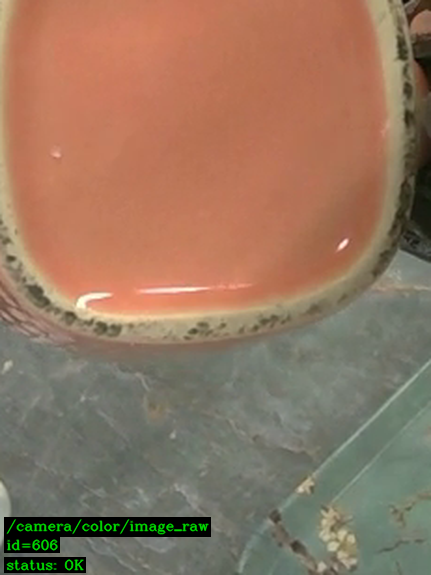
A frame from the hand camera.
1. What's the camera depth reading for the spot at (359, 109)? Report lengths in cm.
9.5 centimetres.
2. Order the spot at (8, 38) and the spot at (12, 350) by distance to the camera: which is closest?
The spot at (8, 38).
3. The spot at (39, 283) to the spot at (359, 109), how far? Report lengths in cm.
4.2 centimetres.
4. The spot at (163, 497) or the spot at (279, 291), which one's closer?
The spot at (279, 291).
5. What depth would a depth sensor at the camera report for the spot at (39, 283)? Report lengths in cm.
8.9 centimetres.
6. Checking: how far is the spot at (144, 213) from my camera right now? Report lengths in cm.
9.1 centimetres.
